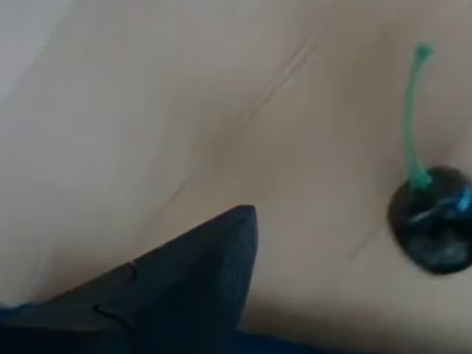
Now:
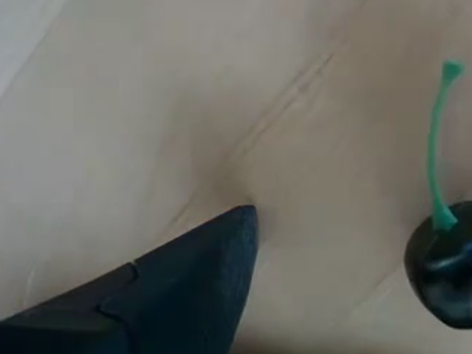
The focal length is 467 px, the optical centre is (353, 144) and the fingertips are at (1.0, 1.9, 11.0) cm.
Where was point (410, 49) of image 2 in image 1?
[387, 34]
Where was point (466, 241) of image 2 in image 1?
[439, 197]
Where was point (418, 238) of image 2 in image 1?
[398, 198]
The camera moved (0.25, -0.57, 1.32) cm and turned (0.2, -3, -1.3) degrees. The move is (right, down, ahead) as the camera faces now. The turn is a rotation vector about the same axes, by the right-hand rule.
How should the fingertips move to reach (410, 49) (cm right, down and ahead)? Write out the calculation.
Match in image 1: (387, 34)
Lens distortion: small
Corrected for the turn = (387, 34) rotated by (-0.2, 3, 1.3) degrees = (414, 36)
Disparity in y = 36 - 49 = -13 px
Pixels from centre = 36 - 144 = -108 px
Depth = (focal length * move down - pixels from centre * move ahead) / disparity = (467 * (-0.57) - (-108) * 1.32) / (-13) = (-266.19 - (-142.56)) / (-13) = -123.63 / (-13) = 9.5 cm
Right of the camera = (x - centre x) * depth / focal length = (410 - 353) * 9.5 / 467 = 1.2 cm
Down from the camera = (y - centre y) * depth / focal length = (49 - 144) * 9.5 / 467 = -1.9 cm
From the fingertips = (right, down, depth) - fingertips = (1.2, -1.9, 9.5) - (1.0, 1.9, 11.0) = (0.2, -3.8, -1.5) cm
Between the fingers? no
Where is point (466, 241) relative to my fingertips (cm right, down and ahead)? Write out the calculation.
Match in image 1: (439, 197)
Lens distortion: small
Corrected for the turn = (439, 197) rotated by (-0.2, 3, 1.3) degrees = (463, 201)
Disparity in y = 201 - 241 = -40 px
Pixels from centre = 201 - 144 = 57 px
Depth = (focal length * move down - pixels from centre * move ahead) / disparity = (467 * (-0.57) - 57 * 1.32) / (-40) = (-266.19 - 75.24) / (-40) = -341.43 / (-40) = 8.5 cm
Right of the camera = (x - centre x) * depth / focal length = (466 - 353) * 8.5 / 467 = 2.1 cm
Down from the camera = (y - centre y) * depth / focal length = (241 - 144) * 8.5 / 467 = 1.8 cm
From the fingertips = (right, down, depth) - fingertips = (2.1, 1.8, 8.5) - (1.0, 1.9, 11.0) = (1.1, -0.1, -2.5) cm
Between the fingers? yes
